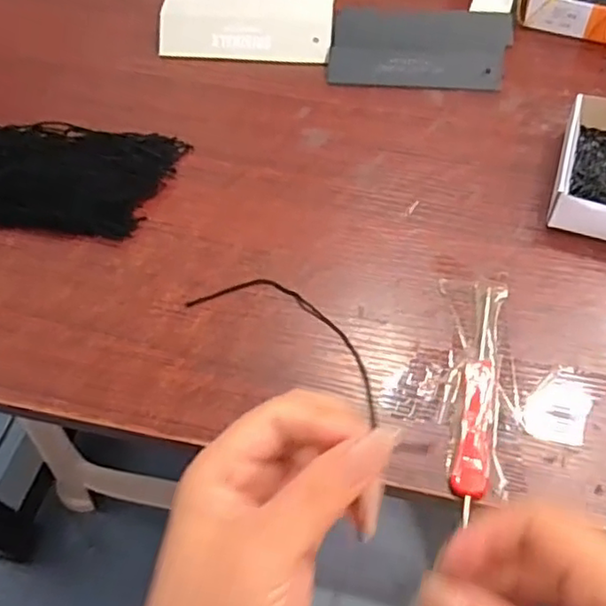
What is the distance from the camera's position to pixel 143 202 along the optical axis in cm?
37.9

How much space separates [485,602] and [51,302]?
10.15 inches

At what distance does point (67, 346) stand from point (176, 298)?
57mm

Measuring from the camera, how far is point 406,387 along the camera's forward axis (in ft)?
1.00

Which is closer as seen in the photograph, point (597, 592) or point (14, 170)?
point (597, 592)

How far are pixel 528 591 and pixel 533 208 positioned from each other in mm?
226

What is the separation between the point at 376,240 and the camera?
356 mm

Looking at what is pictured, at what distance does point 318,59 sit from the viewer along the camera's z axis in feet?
1.48

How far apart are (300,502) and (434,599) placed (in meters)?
0.06

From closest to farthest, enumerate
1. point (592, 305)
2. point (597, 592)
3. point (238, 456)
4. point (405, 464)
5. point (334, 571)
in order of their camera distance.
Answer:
point (597, 592) < point (238, 456) < point (405, 464) < point (592, 305) < point (334, 571)

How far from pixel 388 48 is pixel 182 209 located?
205 mm

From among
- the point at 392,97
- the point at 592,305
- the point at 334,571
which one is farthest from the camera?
the point at 392,97

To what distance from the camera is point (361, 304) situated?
331 mm

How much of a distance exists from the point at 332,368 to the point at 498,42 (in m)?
0.30

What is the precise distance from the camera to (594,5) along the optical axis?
17.32 inches

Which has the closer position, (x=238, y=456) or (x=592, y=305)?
(x=238, y=456)

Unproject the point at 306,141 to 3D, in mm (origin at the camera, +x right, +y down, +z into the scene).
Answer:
(3, -108, 411)

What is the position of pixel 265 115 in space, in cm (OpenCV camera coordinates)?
(-2.6, -12.9, 42.5)

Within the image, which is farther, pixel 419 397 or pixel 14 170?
pixel 14 170

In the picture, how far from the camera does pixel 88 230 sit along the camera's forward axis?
1.232ft

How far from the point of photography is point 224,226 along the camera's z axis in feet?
1.21

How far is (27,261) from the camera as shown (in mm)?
363

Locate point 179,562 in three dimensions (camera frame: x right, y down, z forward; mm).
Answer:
(-39, 83, 213)
